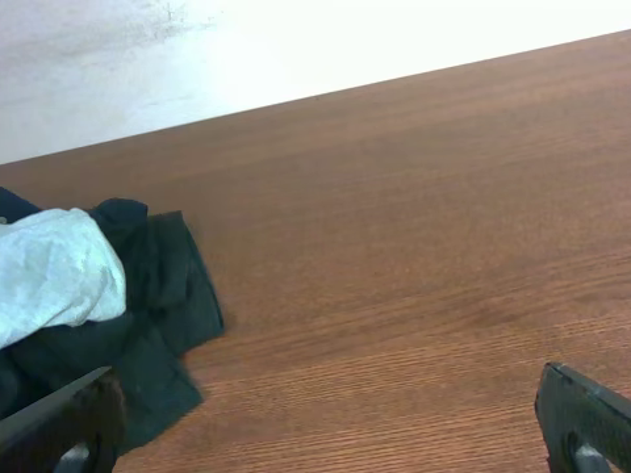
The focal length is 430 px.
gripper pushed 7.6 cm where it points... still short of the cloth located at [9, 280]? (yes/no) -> yes
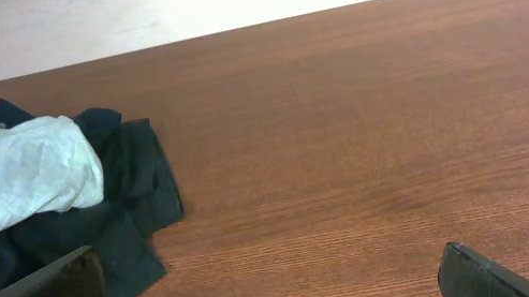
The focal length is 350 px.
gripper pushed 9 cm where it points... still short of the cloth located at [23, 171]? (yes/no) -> yes
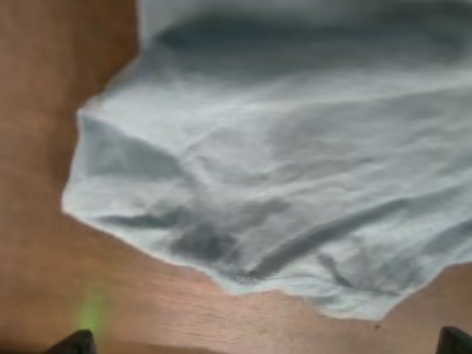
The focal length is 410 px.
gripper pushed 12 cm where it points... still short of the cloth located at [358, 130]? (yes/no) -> no
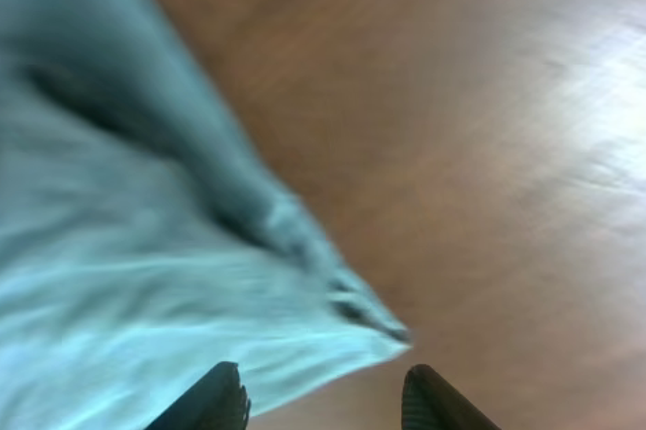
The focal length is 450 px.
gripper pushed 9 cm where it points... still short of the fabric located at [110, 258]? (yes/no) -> no
